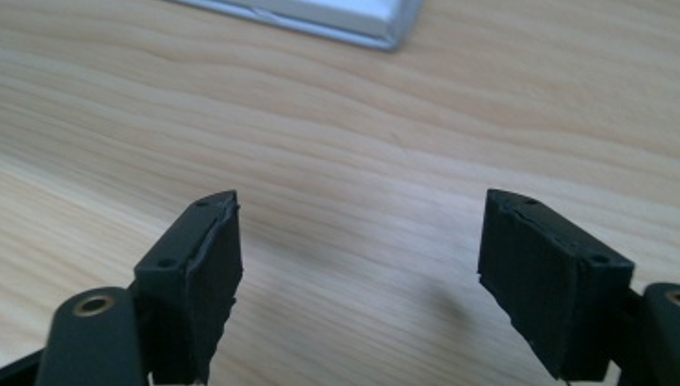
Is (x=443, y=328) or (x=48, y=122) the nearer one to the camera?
(x=443, y=328)

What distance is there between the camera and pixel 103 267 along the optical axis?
0.116m

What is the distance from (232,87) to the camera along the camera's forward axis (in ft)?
0.508

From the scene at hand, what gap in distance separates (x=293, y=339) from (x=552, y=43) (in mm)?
164

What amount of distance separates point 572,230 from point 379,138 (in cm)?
8.1

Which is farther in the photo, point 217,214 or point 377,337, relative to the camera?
point 377,337

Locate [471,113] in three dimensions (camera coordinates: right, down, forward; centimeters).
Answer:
(5.0, -3.1, 15.4)

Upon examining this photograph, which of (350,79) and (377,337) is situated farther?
(350,79)

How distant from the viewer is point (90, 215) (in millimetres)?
125

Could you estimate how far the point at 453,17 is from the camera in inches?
7.17

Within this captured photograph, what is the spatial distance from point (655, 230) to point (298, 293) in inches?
4.58

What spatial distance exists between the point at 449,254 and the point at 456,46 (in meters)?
0.096

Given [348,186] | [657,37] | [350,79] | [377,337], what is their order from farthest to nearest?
[657,37] → [350,79] → [348,186] → [377,337]

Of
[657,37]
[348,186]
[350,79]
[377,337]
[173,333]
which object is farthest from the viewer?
[657,37]

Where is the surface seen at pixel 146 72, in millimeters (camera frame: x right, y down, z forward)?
(-78, -49, 157)

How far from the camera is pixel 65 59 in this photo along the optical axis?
6.25 inches

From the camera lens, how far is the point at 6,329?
0.106m

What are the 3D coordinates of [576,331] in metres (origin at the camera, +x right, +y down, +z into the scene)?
(0.040, 0.024, 0.069)

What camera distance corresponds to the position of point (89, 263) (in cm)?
11.7

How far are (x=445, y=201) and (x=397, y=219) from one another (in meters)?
0.018

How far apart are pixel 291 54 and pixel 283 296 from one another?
102mm

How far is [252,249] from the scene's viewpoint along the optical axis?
0.399 feet

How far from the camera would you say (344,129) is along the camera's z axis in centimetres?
14.7
